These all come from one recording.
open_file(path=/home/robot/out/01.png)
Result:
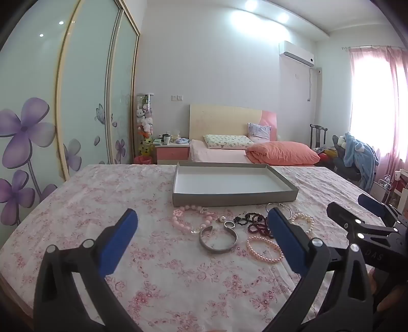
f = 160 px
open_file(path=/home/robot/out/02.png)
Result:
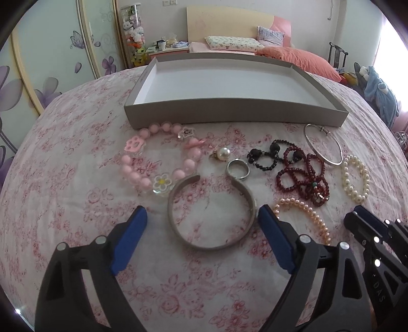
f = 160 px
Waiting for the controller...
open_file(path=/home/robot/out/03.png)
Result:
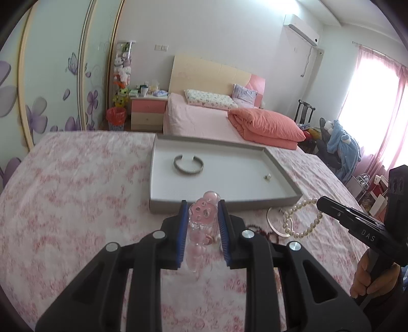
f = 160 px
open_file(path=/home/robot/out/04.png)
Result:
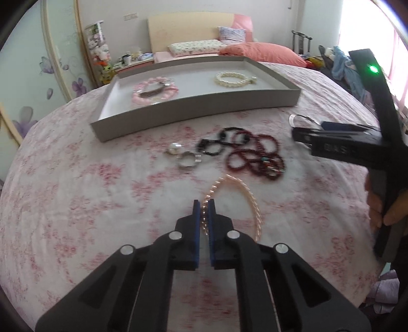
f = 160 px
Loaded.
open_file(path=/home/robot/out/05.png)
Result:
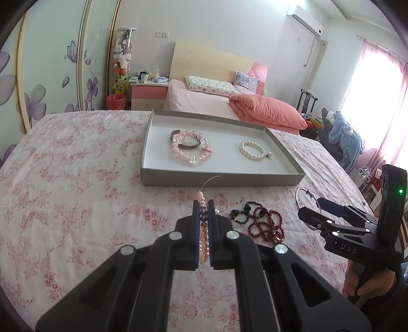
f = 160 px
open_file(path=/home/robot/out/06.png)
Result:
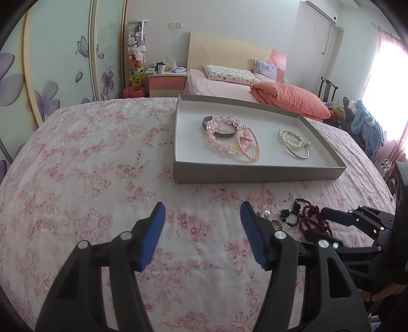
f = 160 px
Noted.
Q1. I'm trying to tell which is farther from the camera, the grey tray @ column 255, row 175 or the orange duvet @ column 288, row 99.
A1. The orange duvet

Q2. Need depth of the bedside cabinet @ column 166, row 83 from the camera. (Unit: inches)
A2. 64.8 inches

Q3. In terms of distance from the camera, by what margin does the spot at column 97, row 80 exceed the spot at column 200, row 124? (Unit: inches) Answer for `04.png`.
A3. 52.3 inches

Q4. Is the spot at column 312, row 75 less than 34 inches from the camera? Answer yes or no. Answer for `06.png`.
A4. No

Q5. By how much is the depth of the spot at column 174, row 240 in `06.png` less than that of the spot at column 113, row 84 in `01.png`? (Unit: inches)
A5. 47.2 inches

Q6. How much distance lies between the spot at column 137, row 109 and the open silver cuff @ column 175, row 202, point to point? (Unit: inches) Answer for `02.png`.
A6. 4.1 inches

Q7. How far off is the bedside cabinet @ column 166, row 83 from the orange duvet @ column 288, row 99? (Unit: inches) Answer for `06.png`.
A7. 53.2 inches

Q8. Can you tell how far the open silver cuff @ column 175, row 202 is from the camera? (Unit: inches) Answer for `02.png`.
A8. 4.9 inches

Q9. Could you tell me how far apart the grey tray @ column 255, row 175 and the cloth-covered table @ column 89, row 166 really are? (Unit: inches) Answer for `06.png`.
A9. 9.0 inches

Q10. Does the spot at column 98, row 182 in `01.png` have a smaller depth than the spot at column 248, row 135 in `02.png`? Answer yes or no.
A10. No

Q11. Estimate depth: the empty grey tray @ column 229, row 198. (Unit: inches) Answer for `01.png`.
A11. 13.5 inches

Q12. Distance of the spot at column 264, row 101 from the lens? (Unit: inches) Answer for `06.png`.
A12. 49.2 inches

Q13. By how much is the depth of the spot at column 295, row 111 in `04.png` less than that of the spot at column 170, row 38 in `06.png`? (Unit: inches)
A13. 49.8 inches

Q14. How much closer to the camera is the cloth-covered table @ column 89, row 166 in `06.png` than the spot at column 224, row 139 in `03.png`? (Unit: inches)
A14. 41.5 inches

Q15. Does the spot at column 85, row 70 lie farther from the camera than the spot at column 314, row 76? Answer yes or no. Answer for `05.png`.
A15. No

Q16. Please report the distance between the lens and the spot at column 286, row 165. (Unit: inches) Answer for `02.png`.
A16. 5.5 inches

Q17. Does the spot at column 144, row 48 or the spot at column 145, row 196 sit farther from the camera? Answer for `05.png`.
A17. The spot at column 144, row 48

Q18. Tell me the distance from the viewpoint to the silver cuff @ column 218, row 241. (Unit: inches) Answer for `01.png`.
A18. 9.8 inches

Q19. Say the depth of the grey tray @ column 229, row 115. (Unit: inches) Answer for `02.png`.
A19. 6.6 inches

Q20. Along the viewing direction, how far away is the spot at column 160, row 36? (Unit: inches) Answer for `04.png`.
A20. 55.8 inches

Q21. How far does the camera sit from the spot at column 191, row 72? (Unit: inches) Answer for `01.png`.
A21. 81.8 inches

